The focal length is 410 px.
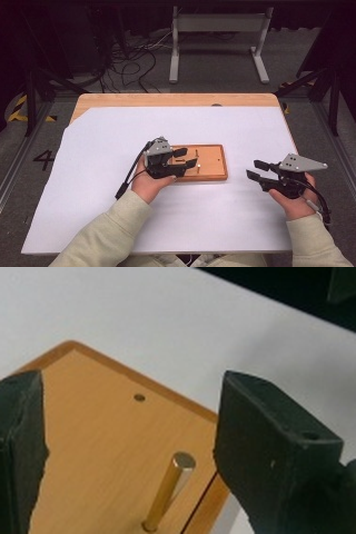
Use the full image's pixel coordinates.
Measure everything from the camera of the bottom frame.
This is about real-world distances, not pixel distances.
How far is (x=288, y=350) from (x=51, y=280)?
21.0cm

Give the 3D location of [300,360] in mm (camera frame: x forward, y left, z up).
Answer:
(361, -98, 33)

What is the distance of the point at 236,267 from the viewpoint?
618 mm

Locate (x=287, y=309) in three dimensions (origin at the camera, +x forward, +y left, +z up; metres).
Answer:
(0.440, -0.106, 0.091)

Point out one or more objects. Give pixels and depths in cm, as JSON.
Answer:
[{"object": "thin brass peg", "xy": [172, 489], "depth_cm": 14.2}]

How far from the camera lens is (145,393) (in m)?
0.232

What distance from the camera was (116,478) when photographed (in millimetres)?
178

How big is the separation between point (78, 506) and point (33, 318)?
177 mm

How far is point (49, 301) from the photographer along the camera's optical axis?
315mm

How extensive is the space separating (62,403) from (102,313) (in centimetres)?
14.0

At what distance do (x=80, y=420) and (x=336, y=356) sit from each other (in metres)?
0.265

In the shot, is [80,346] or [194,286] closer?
[80,346]

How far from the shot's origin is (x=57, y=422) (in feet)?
0.636

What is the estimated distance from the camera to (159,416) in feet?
0.717

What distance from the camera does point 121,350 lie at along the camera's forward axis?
0.955 feet

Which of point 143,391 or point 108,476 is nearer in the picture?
point 108,476

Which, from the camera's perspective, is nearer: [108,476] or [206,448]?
[108,476]

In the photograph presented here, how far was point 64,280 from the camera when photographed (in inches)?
13.84
